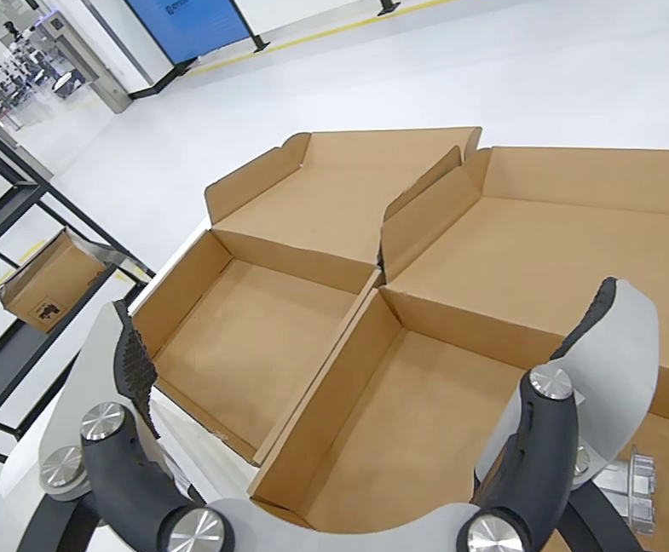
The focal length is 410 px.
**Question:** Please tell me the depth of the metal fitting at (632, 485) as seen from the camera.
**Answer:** 0.23 m.

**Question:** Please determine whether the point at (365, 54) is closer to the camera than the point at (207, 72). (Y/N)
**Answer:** Y.

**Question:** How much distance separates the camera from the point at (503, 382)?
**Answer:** 0.36 m.

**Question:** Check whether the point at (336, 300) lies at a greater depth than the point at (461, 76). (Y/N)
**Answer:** N.

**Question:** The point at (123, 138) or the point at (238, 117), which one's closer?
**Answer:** The point at (238, 117).

